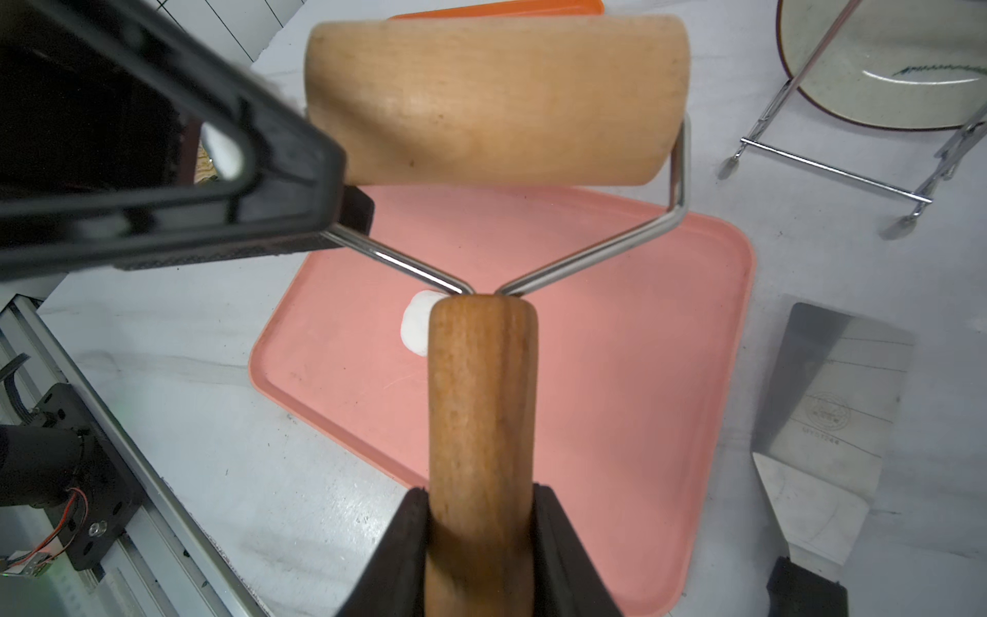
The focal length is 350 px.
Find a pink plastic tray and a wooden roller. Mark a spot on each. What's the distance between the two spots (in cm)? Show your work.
Pink plastic tray: at (639, 322), depth ≈ 27.3 cm
Wooden roller: at (488, 99), depth ≈ 7.9 cm
Offset across the image ≈ 13.4 cm
Depth offset = 27.3 − 7.9 = 19.4 cm
Total distance = √(offset across the image² + depth offset²) = √(13.4² + 19.4²) = 23.6 cm
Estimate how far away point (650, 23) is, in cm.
8.1
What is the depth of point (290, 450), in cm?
30.3
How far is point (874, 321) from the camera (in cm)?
23.5
